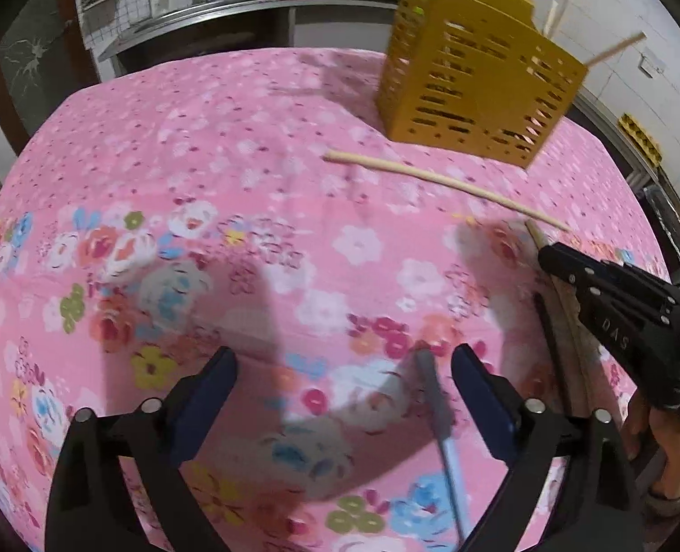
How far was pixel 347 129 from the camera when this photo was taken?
0.631 ft

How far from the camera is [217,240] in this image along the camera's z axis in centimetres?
14.0

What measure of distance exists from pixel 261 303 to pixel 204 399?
2.31 inches

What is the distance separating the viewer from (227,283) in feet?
0.427

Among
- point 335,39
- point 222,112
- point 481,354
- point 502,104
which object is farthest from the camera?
point 335,39

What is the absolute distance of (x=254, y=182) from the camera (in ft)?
0.523

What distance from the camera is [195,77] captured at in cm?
21.9

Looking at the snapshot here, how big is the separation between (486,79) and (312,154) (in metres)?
0.139

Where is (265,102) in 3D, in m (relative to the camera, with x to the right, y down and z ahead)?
(-0.065, -0.148, 0.199)

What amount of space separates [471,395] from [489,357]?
0.169ft

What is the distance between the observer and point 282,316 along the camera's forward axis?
0.127 metres

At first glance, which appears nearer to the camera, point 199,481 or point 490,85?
point 199,481

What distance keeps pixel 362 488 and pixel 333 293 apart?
0.311 feet

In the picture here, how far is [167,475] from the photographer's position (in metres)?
0.040

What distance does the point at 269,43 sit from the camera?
2.324 ft

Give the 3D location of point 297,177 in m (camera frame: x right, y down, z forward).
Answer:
(-0.027, -0.061, 0.165)

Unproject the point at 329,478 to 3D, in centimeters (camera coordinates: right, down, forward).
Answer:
(-0.5, 8.8, 9.8)

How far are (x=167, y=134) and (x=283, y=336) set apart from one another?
0.626 feet

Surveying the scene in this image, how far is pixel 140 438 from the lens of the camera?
47 mm

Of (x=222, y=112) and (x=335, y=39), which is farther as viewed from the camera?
(x=335, y=39)

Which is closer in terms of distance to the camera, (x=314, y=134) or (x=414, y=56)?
(x=414, y=56)

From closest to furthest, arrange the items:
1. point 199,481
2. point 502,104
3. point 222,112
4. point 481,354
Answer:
point 199,481, point 481,354, point 502,104, point 222,112

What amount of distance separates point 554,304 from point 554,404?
6.9 cm
